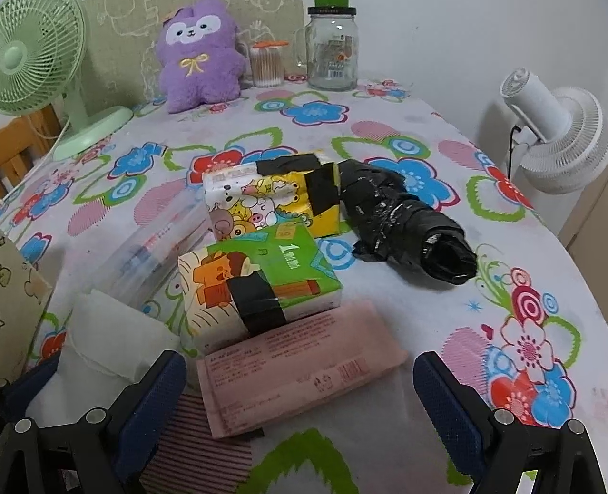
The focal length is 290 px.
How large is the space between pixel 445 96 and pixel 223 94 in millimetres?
485

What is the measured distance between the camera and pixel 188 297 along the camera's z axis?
127 mm

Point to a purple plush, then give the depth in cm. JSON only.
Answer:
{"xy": [199, 54], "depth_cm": 35.0}

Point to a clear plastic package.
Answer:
(159, 247)

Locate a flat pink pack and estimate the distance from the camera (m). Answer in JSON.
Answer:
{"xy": [297, 366], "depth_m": 0.115}

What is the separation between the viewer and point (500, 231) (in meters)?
0.18

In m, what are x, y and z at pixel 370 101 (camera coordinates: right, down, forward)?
(0.094, -0.208, 0.372)

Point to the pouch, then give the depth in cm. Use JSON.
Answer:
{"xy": [111, 333], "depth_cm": 10.5}

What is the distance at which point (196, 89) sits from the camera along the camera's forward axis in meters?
0.37

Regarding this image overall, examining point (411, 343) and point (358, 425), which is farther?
point (411, 343)

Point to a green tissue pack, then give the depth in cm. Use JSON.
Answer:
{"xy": [259, 271], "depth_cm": 13.3}

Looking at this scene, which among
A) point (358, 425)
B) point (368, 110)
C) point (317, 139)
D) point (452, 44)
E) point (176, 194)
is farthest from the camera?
point (452, 44)

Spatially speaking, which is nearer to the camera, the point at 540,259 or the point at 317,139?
the point at 540,259

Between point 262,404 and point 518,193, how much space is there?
0.28m

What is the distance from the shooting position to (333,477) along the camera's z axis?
91 millimetres

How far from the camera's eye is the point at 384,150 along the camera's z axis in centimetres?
26.5

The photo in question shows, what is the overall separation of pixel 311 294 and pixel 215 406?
0.06 m

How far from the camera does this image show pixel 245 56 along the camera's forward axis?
463mm

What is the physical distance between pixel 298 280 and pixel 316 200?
53mm

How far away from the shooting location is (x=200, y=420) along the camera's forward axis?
108 mm

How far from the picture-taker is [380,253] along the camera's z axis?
0.17 meters

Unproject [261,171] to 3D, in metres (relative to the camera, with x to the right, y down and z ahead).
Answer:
(-0.022, -0.040, 0.149)

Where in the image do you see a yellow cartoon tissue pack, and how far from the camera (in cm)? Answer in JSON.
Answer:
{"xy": [268, 199], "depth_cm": 15.3}
